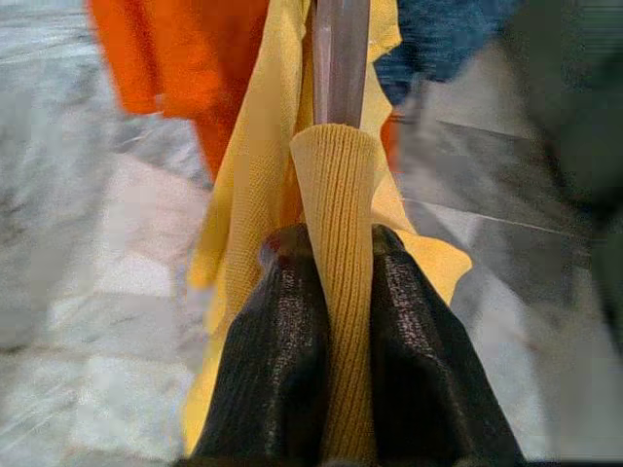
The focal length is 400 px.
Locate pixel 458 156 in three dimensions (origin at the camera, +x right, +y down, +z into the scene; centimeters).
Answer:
(37.9, -19.0, 101.7)

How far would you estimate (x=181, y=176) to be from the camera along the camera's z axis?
95.6 cm

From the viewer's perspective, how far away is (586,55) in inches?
32.07

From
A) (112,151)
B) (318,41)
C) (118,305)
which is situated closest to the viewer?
(318,41)

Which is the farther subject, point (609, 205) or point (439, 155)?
point (439, 155)

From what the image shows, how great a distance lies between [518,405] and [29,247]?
41.66 inches

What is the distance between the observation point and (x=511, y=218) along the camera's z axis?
0.915 meters

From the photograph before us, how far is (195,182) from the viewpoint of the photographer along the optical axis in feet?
3.110

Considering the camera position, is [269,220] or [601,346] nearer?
[269,220]

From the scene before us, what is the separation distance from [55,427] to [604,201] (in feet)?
3.752

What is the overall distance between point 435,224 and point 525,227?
0.687ft

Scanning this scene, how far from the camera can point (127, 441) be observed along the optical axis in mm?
656

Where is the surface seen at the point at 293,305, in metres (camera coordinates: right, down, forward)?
(-0.003, 0.012, 0.061)

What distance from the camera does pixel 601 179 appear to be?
0.803 m

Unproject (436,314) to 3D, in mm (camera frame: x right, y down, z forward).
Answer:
(19, 13, 61)

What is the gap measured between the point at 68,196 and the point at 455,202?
915 mm

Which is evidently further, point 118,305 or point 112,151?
point 112,151

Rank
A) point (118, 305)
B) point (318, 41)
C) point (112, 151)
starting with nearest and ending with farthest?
point (318, 41), point (118, 305), point (112, 151)

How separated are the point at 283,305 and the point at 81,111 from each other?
124.4 cm

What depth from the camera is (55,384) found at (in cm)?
70.8

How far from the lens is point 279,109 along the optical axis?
11.0cm

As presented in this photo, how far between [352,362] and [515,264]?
0.913m

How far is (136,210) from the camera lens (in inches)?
35.42
